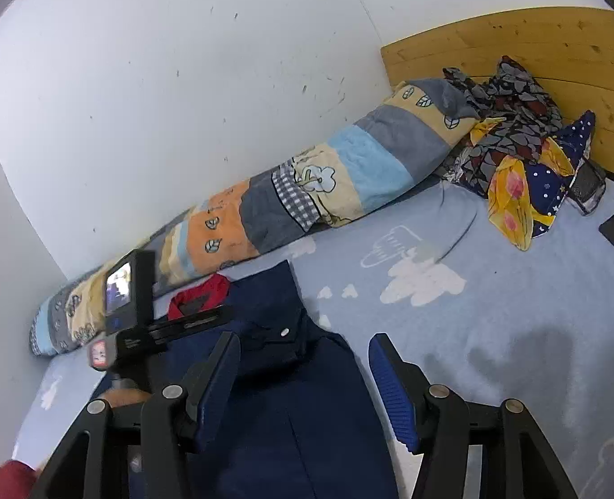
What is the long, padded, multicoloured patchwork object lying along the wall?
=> It is a long patchwork bolster or bed bumper.
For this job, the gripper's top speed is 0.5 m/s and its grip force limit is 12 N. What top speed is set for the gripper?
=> The gripper's top speed is set to 0.5 m/s.
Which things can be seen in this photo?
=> A dark navy garment, a light-blue bed sheet, a patchwork bolster, patterned fabric, a wooden headboard, a white wall, and black gripper parts are in view.
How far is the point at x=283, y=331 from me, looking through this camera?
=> 407 millimetres.
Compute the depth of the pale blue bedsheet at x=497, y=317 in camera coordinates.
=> 287 millimetres.
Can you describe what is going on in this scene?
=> A dark navy garment is spread out on a bed with a light-blue patterned sheet, with black gripper fingers and another dark device close to it. A long patchwork bolster runs along the white wall, and colourful patterned fabric lies near the wooden headboard.
